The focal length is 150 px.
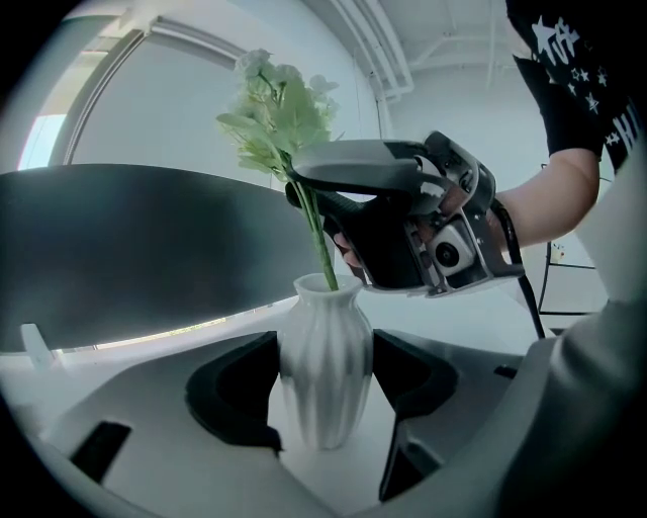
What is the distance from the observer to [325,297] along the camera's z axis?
6.7cm

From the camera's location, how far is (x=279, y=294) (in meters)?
0.319

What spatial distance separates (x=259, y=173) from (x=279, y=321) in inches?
21.58

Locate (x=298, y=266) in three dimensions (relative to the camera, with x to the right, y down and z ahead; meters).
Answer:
(-0.056, 0.019, 0.356)

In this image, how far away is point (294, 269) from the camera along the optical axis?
1.141ft

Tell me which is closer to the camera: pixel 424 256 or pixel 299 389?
pixel 299 389

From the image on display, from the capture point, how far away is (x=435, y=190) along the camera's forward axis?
0.086 meters

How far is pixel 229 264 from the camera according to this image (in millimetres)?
230

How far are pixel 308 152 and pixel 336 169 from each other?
19mm

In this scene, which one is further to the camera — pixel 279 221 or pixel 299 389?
pixel 279 221

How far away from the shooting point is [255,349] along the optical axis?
0.203 feet

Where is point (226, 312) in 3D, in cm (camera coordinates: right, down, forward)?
(-16.3, 9.2, 22.9)

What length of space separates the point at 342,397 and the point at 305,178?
0.118 meters

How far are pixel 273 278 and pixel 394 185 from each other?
0.277m

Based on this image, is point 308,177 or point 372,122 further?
point 372,122

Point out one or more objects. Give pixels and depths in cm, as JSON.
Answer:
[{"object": "white ribbed vase", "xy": [326, 369], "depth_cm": 6.0}]

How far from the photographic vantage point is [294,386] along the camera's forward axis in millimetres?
63

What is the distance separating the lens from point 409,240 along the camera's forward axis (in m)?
0.106
